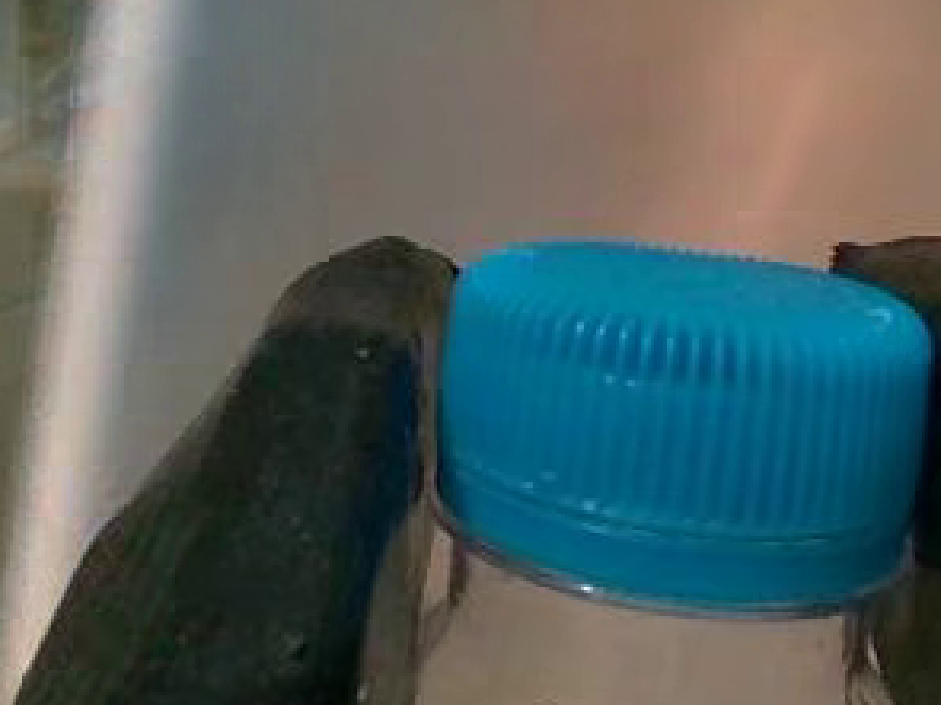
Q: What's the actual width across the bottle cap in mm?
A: 29 millimetres
